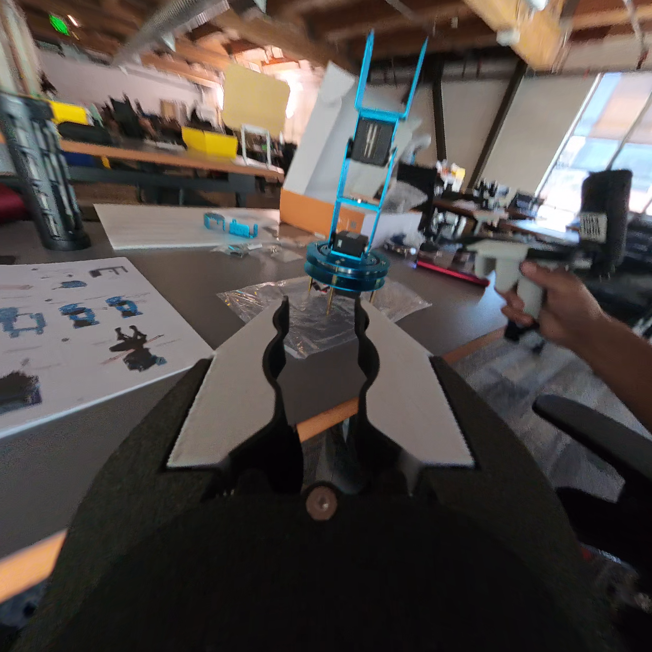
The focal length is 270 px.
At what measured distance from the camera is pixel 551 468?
3.798 ft

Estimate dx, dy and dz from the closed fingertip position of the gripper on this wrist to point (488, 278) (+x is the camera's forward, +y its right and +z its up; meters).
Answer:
(0.481, 0.376, 0.095)

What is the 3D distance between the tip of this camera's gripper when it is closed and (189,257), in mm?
396

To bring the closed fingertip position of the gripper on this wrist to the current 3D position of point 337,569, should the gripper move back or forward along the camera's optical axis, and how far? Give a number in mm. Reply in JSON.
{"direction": "back", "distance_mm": 109}

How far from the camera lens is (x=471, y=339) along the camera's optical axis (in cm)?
39.8

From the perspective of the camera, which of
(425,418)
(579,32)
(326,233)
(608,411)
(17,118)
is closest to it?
(425,418)

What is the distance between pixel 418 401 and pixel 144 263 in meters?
0.464

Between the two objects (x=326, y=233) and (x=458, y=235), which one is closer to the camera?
(x=458, y=235)

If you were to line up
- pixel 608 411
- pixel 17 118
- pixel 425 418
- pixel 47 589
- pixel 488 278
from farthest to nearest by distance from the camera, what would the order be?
pixel 608 411 → pixel 488 278 → pixel 17 118 → pixel 425 418 → pixel 47 589

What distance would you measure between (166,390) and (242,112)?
4.960 ft

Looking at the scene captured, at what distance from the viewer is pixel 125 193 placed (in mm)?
3168

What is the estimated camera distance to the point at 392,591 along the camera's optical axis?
0.041 meters

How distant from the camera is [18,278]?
315 mm

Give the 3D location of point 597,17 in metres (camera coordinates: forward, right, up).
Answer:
(3.582, 3.560, 4.045)

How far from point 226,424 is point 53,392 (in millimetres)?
225

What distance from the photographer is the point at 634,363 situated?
1.025 feet

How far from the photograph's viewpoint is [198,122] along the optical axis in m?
4.943

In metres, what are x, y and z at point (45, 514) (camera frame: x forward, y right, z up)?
(0.147, -0.150, -0.101)

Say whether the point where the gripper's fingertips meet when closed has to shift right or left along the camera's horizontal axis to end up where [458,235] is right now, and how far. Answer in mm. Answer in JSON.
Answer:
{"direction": "right", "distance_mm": 183}

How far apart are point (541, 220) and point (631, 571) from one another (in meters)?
4.957

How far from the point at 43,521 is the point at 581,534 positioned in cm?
54.8

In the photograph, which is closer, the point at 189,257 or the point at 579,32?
the point at 189,257

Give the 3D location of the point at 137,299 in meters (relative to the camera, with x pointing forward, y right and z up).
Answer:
(0.328, -0.226, 0.032)

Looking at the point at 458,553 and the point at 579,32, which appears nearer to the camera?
the point at 458,553

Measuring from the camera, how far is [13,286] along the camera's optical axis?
0.300 m

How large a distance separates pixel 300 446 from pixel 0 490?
0.588ft

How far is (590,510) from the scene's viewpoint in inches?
14.17
